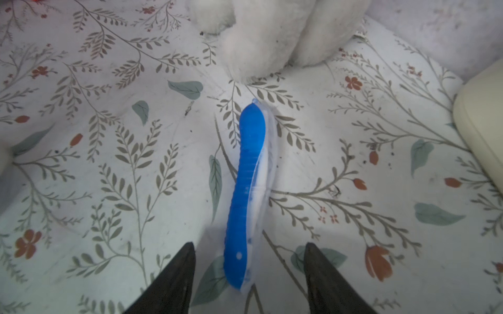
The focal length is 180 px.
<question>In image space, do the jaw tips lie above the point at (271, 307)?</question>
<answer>Yes.</answer>
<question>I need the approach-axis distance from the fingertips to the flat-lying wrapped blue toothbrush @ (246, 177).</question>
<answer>About 22 mm, forward only.</answer>
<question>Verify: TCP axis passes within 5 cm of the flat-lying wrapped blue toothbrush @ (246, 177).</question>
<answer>Yes</answer>
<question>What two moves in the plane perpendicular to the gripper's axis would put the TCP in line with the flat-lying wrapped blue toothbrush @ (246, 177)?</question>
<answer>It's 2 mm left and 32 mm up.</answer>
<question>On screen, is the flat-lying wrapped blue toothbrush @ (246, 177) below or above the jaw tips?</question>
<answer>In the camera image, the flat-lying wrapped blue toothbrush @ (246, 177) is above the jaw tips.</answer>
